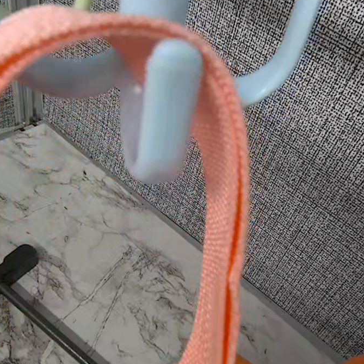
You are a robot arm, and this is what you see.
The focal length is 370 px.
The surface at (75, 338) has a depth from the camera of 20.4 in.
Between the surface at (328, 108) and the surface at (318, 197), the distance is 4.9 in.
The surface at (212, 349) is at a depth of 3.4 in.
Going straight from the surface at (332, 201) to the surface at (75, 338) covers 15.7 in.
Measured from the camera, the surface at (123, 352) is 20.3 in away.
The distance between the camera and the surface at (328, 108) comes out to 17.3 in.
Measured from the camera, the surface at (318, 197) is 19.8 in away.
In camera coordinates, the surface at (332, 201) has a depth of 19.3 in.
